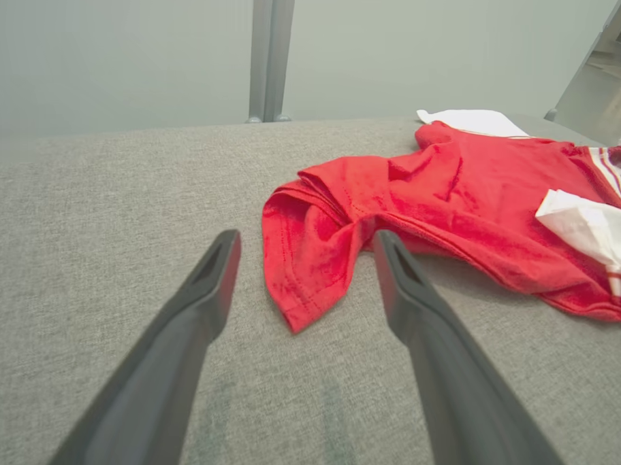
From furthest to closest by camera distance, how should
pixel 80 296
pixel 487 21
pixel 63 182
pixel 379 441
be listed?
pixel 487 21 → pixel 63 182 → pixel 80 296 → pixel 379 441

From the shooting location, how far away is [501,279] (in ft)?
0.644

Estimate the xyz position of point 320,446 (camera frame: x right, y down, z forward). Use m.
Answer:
(0.004, 0.088, 0.137)

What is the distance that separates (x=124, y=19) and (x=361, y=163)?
1.545 feet

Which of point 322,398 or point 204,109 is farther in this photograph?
point 204,109

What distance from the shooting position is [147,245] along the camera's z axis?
0.638ft

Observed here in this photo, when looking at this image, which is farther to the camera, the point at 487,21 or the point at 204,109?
the point at 487,21

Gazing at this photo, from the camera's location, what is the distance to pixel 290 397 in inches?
5.81

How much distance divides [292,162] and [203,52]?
39.0 centimetres

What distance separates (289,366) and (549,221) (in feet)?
0.741

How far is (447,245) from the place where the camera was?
0.194 metres

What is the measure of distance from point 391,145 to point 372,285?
7.99 inches

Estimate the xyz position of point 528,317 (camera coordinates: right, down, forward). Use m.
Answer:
(0.132, 0.052, 0.205)

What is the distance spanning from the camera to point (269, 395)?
0.146 meters

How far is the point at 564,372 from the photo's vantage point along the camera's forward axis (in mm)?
183

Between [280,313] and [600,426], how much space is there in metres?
0.172

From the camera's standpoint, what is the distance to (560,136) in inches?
19.36

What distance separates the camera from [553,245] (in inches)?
9.95

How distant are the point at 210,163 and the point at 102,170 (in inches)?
3.21

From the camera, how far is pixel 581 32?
0.940m

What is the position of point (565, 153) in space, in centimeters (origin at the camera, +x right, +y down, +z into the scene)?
(29.7, -9.2, 38.8)

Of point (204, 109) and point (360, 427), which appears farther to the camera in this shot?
point (204, 109)

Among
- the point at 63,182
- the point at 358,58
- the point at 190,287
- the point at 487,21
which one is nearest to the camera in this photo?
the point at 190,287
